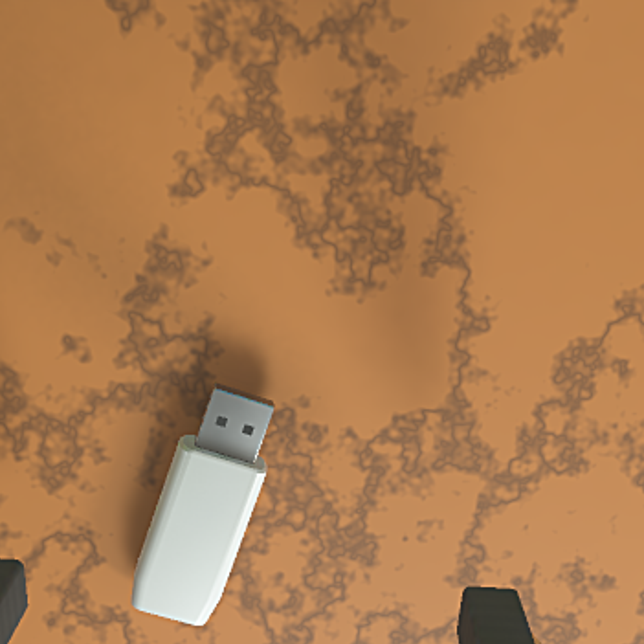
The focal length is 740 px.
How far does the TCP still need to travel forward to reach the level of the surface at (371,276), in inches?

1.3 in

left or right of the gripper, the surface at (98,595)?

left

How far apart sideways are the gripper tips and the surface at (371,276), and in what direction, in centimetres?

2.3 cm right

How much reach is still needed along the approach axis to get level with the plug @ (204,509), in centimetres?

1.3 cm

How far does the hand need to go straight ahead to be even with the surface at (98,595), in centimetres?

1.6 cm

